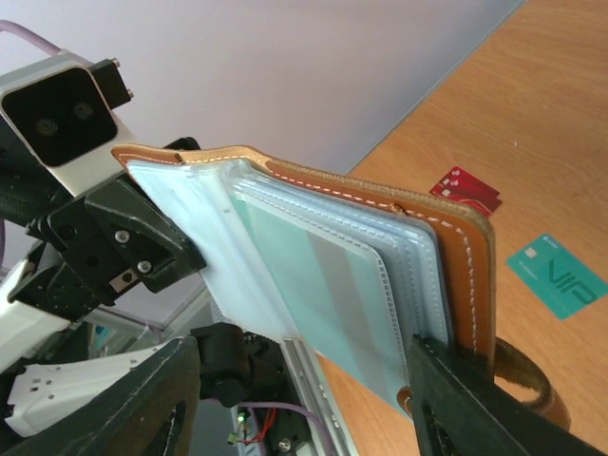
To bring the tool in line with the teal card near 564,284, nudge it right.
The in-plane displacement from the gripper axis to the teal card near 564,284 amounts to 26.3 cm to the right and 14.4 cm down.
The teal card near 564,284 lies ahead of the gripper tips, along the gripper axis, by 24.1 cm.
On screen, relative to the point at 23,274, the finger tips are lower.
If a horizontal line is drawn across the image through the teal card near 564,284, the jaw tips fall below it.
